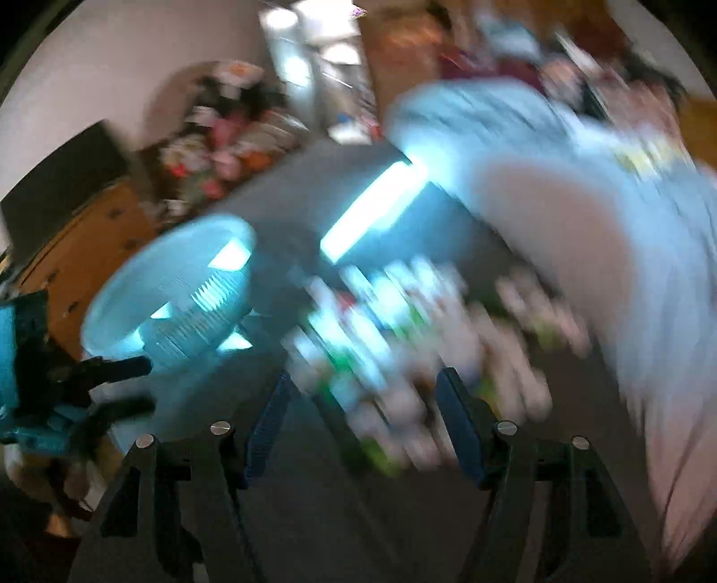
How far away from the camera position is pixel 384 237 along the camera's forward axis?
486 mm

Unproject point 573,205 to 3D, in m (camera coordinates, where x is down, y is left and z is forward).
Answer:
(-0.147, -0.326, 0.300)

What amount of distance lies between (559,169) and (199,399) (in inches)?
29.85

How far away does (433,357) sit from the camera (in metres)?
0.266

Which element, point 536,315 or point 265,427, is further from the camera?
point 536,315

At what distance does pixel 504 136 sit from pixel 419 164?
1.045 feet

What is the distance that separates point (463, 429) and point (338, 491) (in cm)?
18.9

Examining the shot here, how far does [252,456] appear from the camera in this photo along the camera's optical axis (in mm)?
63

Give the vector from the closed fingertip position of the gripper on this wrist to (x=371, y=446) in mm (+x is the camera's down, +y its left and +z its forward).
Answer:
(97, -12, 102)

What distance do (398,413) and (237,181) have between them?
1719 mm

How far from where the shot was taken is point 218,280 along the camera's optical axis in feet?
0.981

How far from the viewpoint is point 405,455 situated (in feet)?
0.715

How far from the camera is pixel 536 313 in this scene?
0.291 meters

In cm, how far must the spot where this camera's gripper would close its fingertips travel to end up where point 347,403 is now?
14.9

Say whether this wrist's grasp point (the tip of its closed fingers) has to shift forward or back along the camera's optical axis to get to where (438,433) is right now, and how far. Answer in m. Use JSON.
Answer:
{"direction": "forward", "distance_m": 0.092}

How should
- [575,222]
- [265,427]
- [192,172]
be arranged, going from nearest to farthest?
[265,427] < [575,222] < [192,172]

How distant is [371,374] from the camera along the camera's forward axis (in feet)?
0.888

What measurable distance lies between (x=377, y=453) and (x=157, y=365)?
0.972 feet

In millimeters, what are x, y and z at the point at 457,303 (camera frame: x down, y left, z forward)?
(1, -121, 319)

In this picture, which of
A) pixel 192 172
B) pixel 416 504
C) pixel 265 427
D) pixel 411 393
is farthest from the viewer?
pixel 192 172

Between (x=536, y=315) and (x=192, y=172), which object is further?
(x=192, y=172)

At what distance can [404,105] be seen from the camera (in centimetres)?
75.7

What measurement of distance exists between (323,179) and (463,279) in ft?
1.958

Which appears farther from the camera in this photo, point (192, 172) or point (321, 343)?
point (192, 172)

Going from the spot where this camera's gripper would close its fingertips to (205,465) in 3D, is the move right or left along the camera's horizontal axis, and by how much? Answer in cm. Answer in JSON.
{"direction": "left", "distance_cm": 4.0}

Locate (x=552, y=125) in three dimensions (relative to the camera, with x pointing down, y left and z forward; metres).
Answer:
(-0.550, -0.603, 0.554)

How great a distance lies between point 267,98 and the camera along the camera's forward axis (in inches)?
63.46
